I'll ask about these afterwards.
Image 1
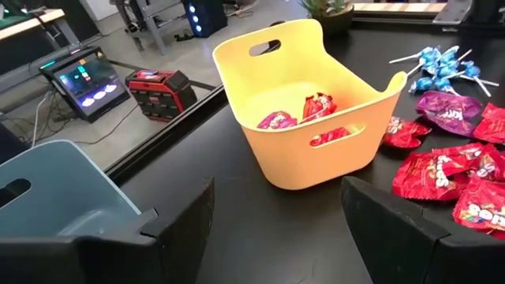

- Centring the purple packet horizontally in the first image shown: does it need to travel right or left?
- left
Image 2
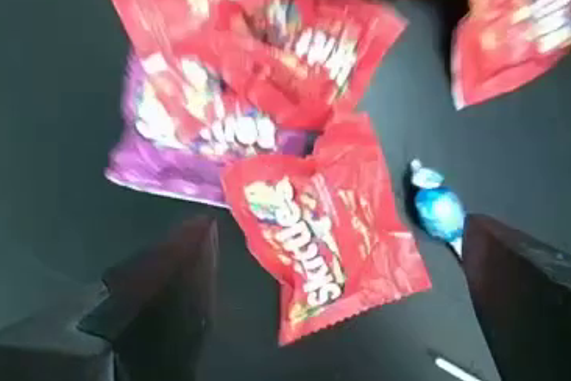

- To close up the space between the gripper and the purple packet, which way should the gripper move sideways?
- left
